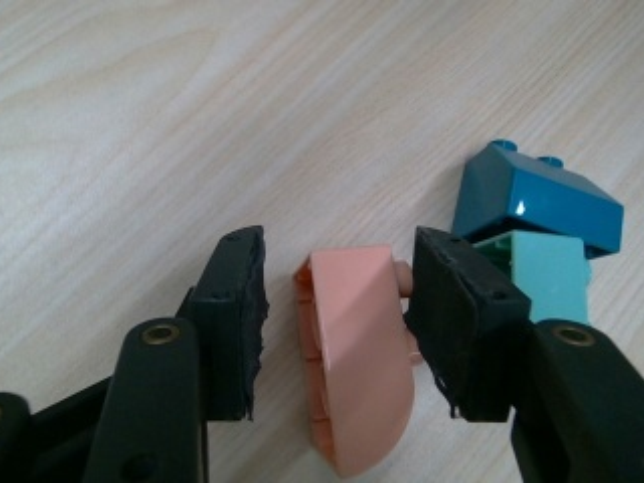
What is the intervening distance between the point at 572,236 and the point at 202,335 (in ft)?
0.306

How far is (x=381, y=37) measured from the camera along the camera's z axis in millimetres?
155

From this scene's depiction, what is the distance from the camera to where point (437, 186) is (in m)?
0.144

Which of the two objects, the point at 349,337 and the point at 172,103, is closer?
the point at 349,337

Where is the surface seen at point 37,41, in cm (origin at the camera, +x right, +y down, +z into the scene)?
(-8.9, -6.2, 13.1)

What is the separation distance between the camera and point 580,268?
0.109m

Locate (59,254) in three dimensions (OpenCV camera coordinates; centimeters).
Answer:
(-7.3, 0.4, 11.8)

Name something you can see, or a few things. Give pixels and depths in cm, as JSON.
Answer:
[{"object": "pale turquoise plastic brick", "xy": [544, 272], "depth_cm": 10.7}, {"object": "salmon-pink curved plastic block", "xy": [359, 363], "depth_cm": 8.8}, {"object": "dark teal studded plastic brick", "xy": [536, 198], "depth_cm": 11.3}]

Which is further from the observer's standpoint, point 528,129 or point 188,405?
point 528,129

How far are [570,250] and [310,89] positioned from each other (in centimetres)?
9.0

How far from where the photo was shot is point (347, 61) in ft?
0.491

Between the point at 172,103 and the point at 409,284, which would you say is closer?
the point at 409,284

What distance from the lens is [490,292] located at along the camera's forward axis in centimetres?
7.4

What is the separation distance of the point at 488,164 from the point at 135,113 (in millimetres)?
107

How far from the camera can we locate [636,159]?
162 mm

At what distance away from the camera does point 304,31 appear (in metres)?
0.150

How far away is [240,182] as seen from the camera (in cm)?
13.2

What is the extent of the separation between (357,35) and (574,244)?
98 mm
